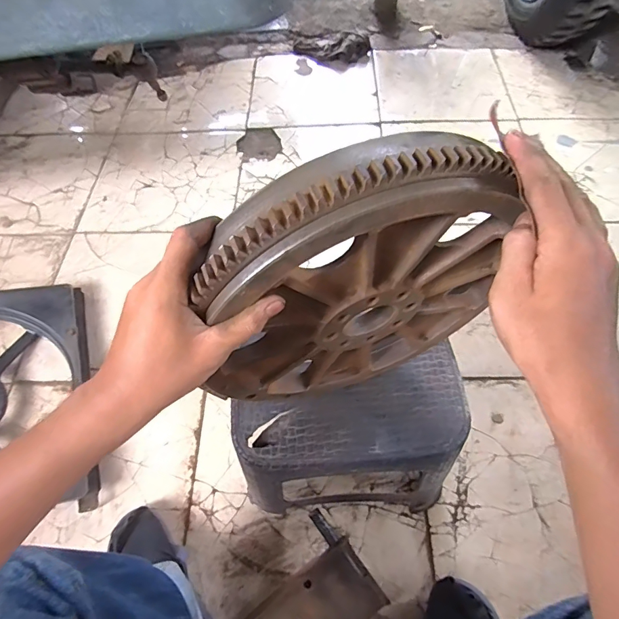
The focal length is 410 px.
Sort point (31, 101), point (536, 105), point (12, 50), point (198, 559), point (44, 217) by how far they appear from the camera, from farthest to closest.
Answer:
point (31, 101)
point (536, 105)
point (44, 217)
point (198, 559)
point (12, 50)

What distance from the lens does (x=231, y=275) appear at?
250 mm

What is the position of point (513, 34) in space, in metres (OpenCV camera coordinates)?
(0.703, -0.946, 1.420)

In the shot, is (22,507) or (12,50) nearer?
(22,507)

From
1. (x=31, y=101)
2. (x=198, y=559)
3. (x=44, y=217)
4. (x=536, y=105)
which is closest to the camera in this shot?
(x=198, y=559)

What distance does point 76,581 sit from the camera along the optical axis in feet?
1.150

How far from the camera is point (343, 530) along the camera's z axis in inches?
27.21

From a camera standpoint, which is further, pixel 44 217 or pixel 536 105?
pixel 536 105

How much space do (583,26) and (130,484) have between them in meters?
1.683

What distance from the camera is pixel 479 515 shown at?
691 mm

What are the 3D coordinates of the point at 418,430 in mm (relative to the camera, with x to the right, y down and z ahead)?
(125, 139, 475)

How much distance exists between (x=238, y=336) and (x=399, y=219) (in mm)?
125

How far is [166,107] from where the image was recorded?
4.393ft

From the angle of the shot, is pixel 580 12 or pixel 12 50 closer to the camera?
pixel 12 50

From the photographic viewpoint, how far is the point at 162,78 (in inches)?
57.34

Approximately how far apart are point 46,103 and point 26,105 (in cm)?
7.4

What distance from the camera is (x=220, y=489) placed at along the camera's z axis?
72.4cm

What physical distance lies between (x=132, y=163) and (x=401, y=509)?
112.9 centimetres

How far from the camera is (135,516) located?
671mm

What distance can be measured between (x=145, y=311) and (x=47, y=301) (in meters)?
0.809

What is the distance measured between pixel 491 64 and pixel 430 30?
0.957 ft

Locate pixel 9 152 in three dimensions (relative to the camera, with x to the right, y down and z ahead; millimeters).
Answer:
(-931, -487, 1280)

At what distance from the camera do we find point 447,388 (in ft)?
1.641
